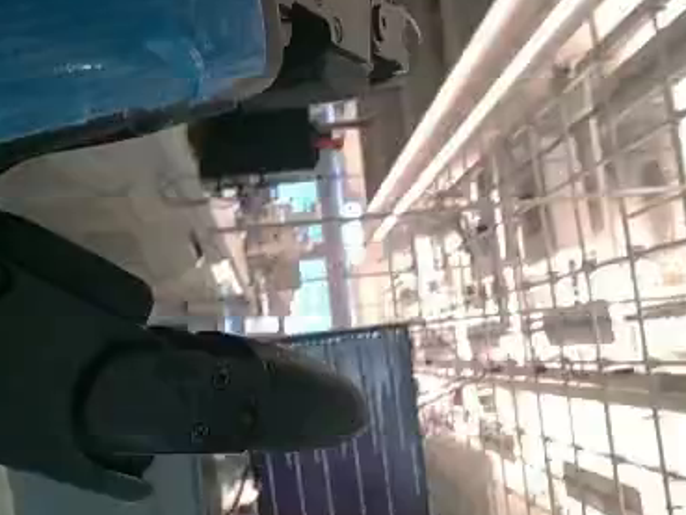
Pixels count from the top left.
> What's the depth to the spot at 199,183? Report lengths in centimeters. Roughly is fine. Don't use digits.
two hundred forty-three centimetres
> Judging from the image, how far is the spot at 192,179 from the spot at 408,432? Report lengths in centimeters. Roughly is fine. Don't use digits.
one hundred thirty-two centimetres
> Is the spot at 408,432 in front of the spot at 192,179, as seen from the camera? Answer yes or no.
yes
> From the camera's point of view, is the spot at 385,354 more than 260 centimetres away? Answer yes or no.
no
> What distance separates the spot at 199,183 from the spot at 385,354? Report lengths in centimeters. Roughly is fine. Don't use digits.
one hundred twenty-four centimetres
